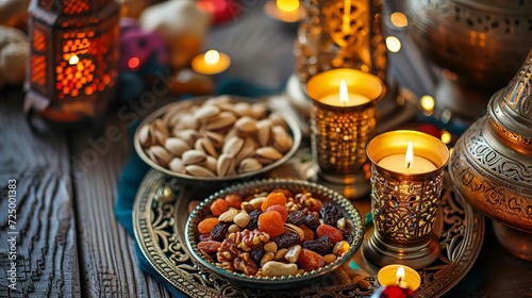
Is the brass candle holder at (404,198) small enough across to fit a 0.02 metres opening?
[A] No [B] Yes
[A] No
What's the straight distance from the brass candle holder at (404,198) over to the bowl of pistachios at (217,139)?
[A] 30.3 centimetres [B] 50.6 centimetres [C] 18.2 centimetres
[C] 18.2 centimetres
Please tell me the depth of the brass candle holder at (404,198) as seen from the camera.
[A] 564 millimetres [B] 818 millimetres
[B] 818 millimetres
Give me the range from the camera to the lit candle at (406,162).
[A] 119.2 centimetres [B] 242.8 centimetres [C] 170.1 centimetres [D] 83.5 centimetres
[D] 83.5 centimetres
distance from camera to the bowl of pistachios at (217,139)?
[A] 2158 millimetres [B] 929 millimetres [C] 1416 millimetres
[B] 929 millimetres
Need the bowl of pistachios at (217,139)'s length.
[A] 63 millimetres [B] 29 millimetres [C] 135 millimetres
[C] 135 millimetres
